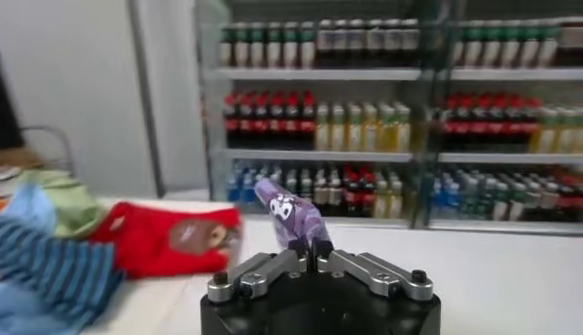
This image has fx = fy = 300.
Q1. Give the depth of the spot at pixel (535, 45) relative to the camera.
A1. 1.23 meters

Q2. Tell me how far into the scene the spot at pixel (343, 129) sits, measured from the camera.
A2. 1.38 meters

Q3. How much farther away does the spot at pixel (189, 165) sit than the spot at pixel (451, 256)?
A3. 1.62 meters

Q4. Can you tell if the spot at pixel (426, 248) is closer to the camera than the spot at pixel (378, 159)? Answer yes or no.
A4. yes

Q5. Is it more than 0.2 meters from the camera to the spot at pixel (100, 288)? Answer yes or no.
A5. yes

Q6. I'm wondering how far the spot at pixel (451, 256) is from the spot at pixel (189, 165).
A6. 1.93 meters

